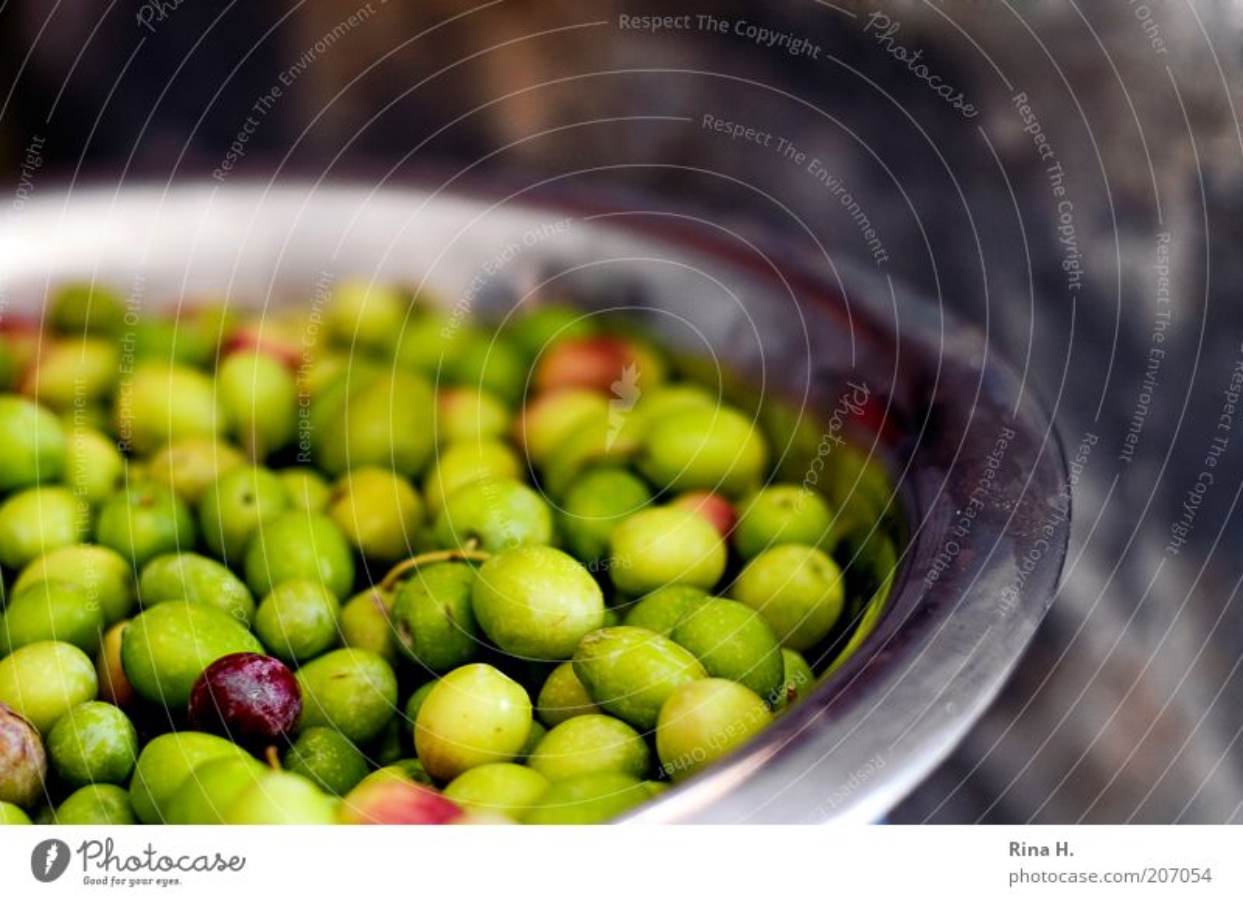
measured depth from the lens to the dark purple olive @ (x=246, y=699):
24.9 centimeters
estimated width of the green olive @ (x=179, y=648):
1.4 centimeters
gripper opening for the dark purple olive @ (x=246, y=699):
1.5 centimeters
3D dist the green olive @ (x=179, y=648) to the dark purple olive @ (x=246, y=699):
1.5 centimeters
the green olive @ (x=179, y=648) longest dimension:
2.2 centimeters
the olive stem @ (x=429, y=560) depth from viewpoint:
28.0 centimeters
